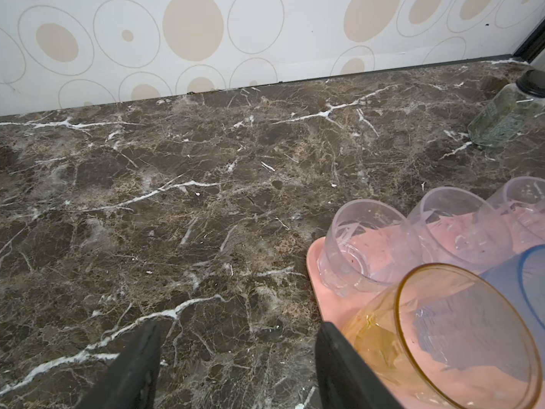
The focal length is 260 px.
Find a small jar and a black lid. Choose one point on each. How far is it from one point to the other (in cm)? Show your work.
Small jar: pixel (518, 102), depth ≈ 37.1 cm
Black lid: pixel (536, 83), depth ≈ 35.3 cm
Difference across the image ≈ 1.9 cm
Depth difference = 37.1 - 35.3 = 1.8 cm
Total distance = √(difference across the image² + depth difference²) = √(1.9² + 1.8²) = 2.6 cm
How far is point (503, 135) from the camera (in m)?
0.411
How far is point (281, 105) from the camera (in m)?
0.486
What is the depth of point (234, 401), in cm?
25.7
